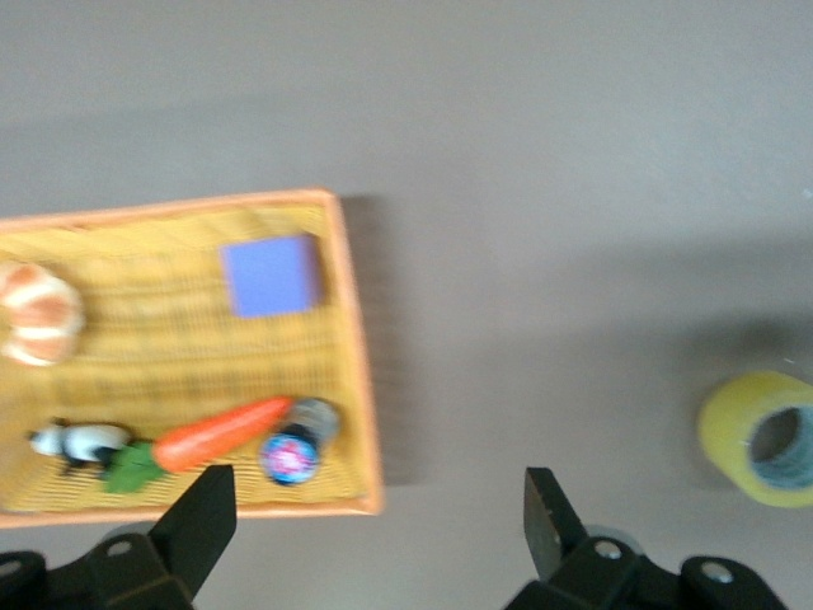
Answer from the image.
> What is the projected distance from the fingertips to the tape seen at (738,412) along the approach direction?
A) 81 millimeters
B) 256 millimeters
C) 144 millimeters
D) 45 millimeters
B
> Please report the distance between the lens and the basket seen at (165,359).
A) 324 millimeters
B) 488 millimeters
C) 215 millimeters
D) 142 millimeters
B
> teleop check: sideways distance from claw to the tape seen at (738,412)?
A) left 294 millimeters
B) right 294 millimeters
B
> Which way is the basket seen at (165,359) from the fingertips, left or right, and how far?
A) right 234 millimeters
B) left 234 millimeters
B
